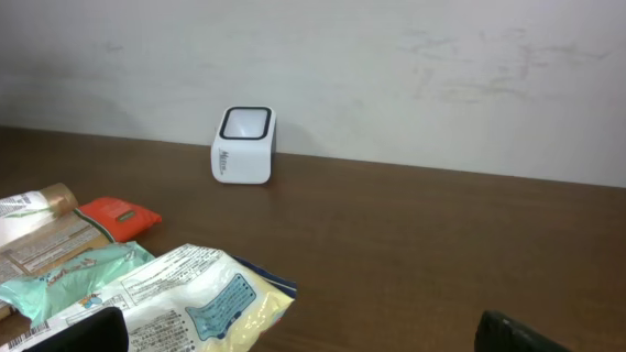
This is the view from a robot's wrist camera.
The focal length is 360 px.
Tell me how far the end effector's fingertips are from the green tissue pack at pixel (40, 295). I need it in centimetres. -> Close to 29.0cm.
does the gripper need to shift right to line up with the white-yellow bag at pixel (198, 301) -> No
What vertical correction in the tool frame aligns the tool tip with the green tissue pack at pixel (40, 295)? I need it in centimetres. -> Move the gripper 12.2cm down.
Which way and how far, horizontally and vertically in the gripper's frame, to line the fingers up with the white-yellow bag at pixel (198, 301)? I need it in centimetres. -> It's 8.4cm left and 13.0cm down.
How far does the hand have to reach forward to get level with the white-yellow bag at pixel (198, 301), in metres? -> 0.159m in the pointing direction.
